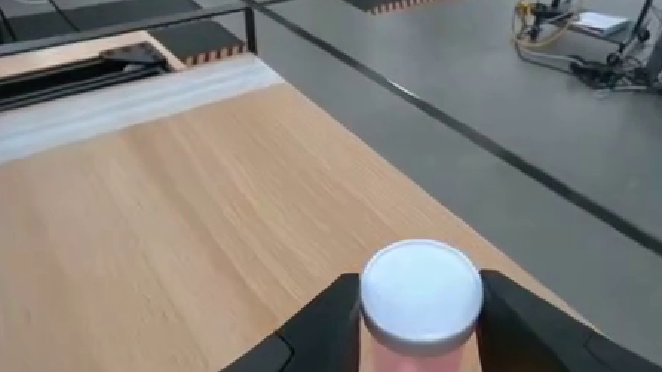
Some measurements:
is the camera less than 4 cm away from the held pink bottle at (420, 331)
No.
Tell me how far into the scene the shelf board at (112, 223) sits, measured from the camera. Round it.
About 21 cm.
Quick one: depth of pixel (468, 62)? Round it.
About 272 cm.
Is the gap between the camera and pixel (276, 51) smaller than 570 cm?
Yes.
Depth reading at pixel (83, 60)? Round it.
About 62 cm.
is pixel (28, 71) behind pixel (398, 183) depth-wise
Yes.
